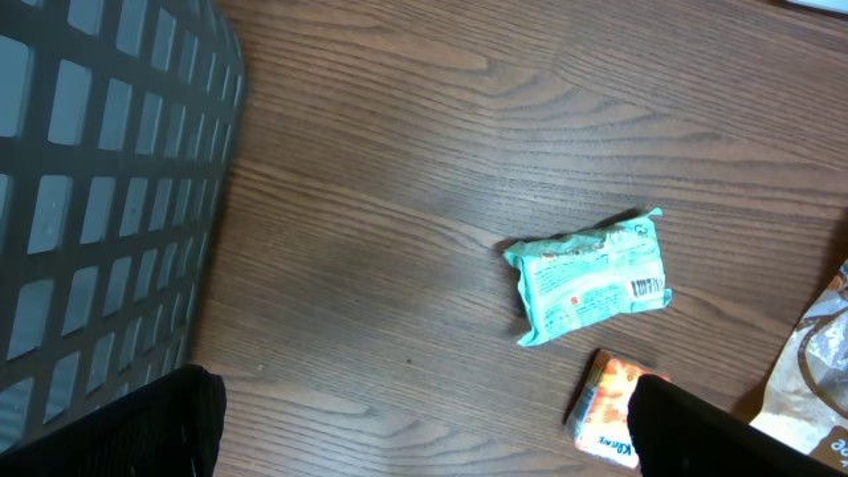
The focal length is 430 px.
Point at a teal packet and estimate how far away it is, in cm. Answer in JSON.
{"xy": [592, 273], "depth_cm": 31.1}
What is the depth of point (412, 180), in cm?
32.7
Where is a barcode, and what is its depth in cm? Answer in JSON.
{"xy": [645, 286], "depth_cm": 31.7}
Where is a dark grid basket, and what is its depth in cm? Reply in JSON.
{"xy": [125, 81], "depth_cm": 15.9}
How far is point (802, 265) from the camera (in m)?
0.341
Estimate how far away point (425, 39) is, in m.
0.316
